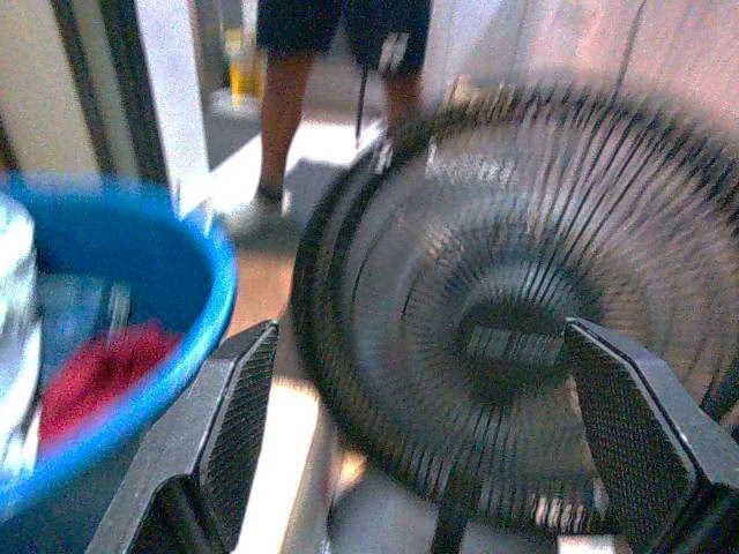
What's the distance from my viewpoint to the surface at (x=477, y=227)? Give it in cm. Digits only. 31.9
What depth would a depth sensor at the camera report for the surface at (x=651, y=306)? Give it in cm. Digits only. 30.4
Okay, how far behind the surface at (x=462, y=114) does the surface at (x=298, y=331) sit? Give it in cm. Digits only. 6.6
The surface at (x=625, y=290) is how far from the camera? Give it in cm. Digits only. 30.5
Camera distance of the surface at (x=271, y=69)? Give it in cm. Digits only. 116.3
